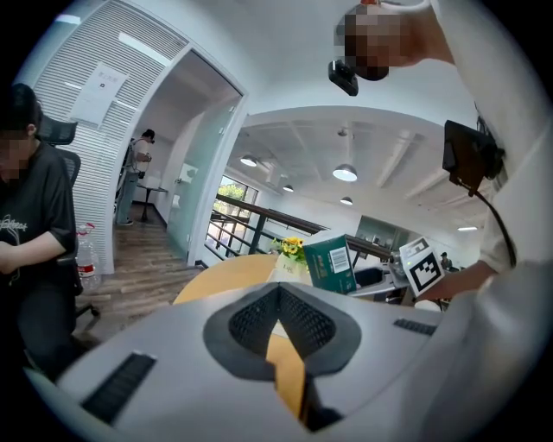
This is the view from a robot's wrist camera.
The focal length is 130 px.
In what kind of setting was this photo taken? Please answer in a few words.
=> An indoor office-like space.
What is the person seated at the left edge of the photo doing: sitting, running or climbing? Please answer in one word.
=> Sitting.
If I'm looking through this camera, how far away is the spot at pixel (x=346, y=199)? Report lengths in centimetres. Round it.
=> 475
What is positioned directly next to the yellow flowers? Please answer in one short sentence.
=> A dark green box with a white label is next to the yellow flowers.
